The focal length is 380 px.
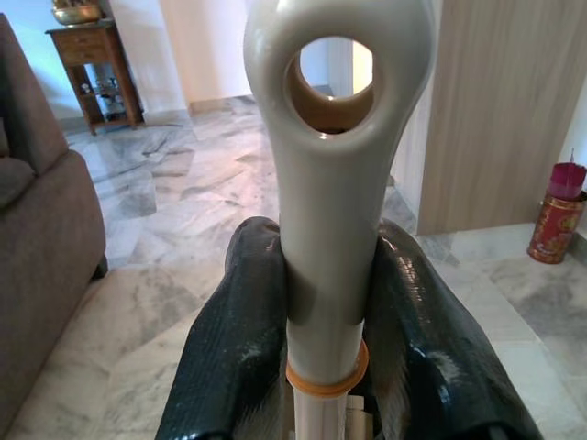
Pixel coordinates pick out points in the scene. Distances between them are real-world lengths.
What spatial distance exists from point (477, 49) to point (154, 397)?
3.822ft

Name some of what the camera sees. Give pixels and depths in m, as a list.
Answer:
- broom (335, 182): 0.064 m

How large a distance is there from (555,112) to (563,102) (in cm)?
3.0

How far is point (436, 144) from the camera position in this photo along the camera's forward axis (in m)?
1.086

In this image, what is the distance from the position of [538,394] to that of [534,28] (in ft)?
2.803

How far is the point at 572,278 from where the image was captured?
3.534 ft

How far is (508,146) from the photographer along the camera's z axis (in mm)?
1098

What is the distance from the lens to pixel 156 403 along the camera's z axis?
2.927 feet

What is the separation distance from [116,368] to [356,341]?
1.073m

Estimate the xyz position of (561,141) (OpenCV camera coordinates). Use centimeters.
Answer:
(78.1, -22.4, 109.9)

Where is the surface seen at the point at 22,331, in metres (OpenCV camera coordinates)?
(-0.618, 0.257, 0.846)

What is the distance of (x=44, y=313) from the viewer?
921 mm

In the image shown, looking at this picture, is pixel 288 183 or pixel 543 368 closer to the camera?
pixel 288 183

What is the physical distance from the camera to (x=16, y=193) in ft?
2.825

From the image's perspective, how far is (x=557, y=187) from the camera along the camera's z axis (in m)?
1.021

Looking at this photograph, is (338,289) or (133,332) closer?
(338,289)

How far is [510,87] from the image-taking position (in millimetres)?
989

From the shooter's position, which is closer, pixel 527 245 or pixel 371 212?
pixel 371 212
